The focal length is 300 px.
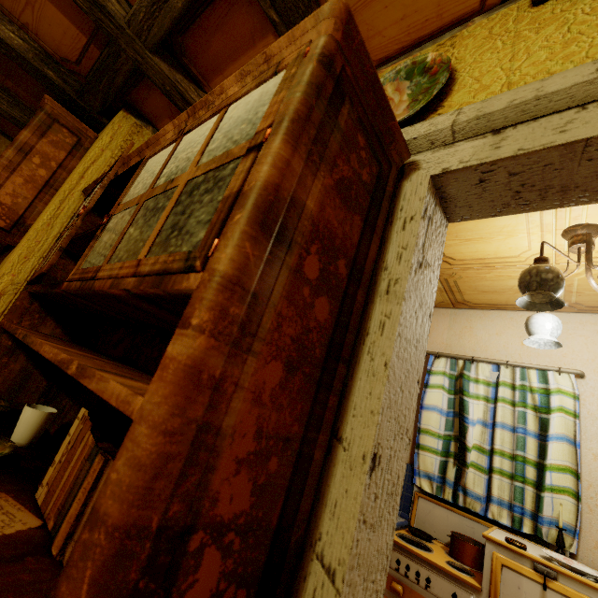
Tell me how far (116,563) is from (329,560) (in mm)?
401

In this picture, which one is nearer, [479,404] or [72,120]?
[72,120]

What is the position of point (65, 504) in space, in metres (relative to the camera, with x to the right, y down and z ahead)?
(-0.58, 0.51, 0.74)

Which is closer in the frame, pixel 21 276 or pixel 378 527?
pixel 378 527

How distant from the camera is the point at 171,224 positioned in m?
0.68

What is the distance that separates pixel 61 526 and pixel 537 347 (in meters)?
2.60

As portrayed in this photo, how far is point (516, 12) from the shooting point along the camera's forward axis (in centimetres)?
101

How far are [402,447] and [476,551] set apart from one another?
2236mm

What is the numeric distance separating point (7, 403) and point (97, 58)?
1.98 metres

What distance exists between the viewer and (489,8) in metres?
1.09

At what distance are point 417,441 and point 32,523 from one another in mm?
2910

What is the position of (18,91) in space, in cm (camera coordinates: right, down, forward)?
(-215, -159, 229)

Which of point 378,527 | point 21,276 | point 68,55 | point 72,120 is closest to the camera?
point 378,527

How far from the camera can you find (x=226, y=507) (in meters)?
0.45

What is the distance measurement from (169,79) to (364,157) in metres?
1.50

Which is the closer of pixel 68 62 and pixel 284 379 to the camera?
pixel 284 379

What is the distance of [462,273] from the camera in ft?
8.72

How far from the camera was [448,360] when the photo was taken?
3.04m

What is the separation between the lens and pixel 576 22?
84 cm

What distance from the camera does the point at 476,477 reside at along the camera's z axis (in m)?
2.49

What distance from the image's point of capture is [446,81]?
1059mm

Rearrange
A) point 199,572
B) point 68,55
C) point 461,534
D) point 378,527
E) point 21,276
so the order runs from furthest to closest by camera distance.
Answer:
1. point 461,534
2. point 68,55
3. point 21,276
4. point 378,527
5. point 199,572

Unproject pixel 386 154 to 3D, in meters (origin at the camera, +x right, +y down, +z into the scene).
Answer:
(0.25, -0.41, 0.85)
